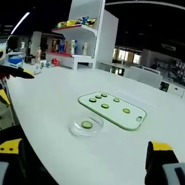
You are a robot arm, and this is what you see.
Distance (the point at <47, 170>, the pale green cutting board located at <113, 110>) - 33.7 cm
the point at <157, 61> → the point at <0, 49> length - 620.3 cm
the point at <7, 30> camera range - 405.0 cm
